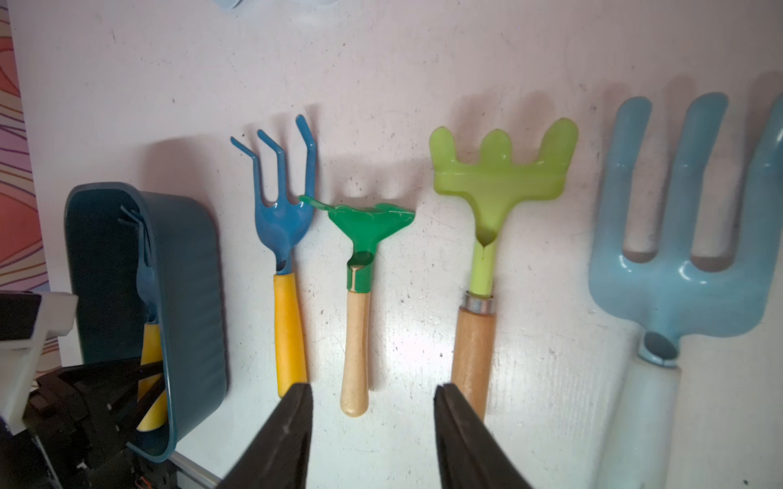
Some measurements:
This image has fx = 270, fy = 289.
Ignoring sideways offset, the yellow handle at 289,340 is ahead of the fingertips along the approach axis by 11.2 centimetres.
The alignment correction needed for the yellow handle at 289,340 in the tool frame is 7.7 centimetres to the left and 8.5 centimetres down.
